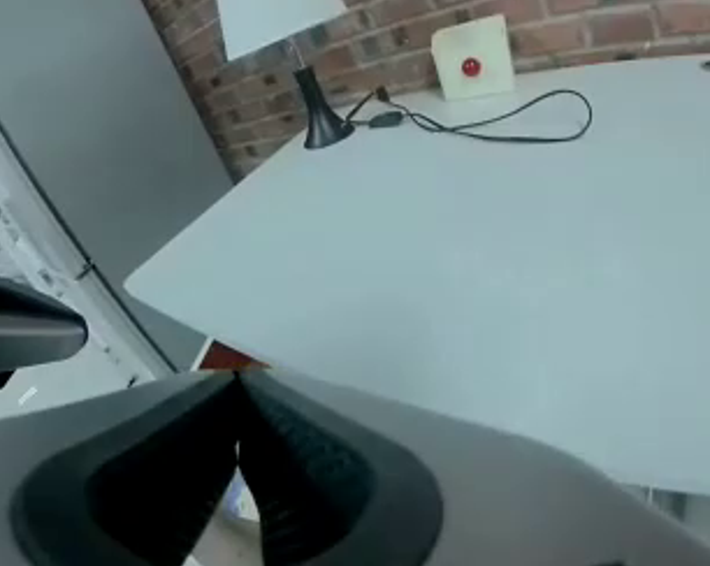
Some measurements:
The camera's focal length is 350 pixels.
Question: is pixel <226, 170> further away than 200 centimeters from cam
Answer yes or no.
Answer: No

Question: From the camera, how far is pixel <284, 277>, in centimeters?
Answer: 34.3

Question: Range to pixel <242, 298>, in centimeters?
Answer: 33.5

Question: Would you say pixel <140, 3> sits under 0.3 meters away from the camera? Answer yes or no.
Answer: No

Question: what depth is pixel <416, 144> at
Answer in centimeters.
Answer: 47.2

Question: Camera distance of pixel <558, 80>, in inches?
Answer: 19.2

